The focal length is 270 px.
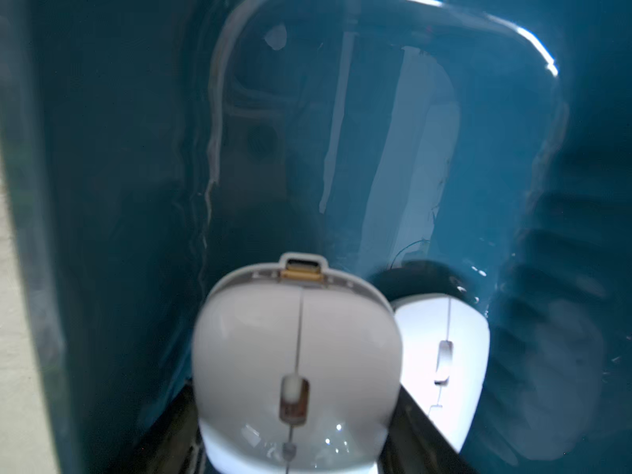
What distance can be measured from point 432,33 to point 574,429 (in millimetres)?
142

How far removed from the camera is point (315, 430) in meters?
0.065

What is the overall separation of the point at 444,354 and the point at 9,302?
0.589 feet

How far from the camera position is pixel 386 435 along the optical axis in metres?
0.070

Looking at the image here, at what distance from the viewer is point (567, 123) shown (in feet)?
0.311

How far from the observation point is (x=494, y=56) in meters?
0.088

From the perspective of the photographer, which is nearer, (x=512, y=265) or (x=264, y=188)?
(x=264, y=188)

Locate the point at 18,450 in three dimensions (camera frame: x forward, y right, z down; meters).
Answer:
(0.120, -0.147, 0.098)

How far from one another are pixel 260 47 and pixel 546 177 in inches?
4.27

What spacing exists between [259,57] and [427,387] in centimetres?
13.3

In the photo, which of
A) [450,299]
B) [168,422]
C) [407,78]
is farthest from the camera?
[450,299]

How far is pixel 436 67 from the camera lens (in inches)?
3.51

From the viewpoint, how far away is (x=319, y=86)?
0.086m

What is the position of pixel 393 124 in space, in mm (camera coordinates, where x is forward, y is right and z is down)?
(93, 26, -36)

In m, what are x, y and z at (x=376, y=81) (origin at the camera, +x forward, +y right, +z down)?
(0.088, 0.019, -0.048)

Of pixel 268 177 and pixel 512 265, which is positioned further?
pixel 512 265

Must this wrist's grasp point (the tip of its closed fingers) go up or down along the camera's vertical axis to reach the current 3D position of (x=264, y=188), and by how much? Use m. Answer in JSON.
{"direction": "up", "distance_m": 0.066}

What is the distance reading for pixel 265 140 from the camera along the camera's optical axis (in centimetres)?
9.0

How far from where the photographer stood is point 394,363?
0.067 meters

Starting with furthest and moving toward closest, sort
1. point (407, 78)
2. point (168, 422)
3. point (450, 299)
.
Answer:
point (450, 299), point (407, 78), point (168, 422)

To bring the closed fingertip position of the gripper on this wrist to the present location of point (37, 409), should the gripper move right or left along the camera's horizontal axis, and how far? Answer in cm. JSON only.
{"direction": "left", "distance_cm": 12.4}

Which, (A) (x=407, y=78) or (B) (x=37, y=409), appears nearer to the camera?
(A) (x=407, y=78)

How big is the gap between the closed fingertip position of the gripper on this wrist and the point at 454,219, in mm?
85

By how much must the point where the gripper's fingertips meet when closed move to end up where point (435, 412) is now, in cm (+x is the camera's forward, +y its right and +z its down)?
(2.1, 5.7, 2.0)

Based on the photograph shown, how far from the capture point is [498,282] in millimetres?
124

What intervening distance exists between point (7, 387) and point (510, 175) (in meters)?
0.227
